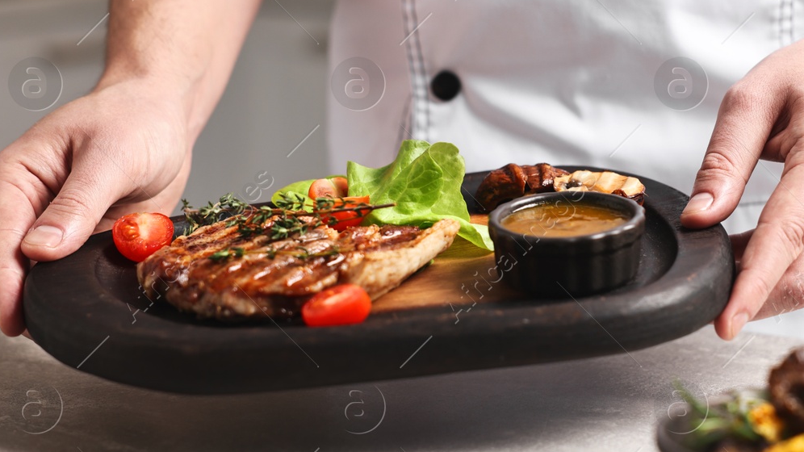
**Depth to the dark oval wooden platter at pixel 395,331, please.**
about 86.7 centimeters

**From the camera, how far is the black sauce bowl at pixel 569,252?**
about 89.2 centimeters

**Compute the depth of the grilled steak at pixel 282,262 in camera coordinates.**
about 92.8 centimeters

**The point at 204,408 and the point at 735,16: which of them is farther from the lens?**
the point at 735,16

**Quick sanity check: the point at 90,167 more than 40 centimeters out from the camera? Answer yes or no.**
yes

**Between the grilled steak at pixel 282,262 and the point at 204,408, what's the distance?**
about 9.1 centimeters

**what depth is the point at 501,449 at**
about 88.7 centimeters

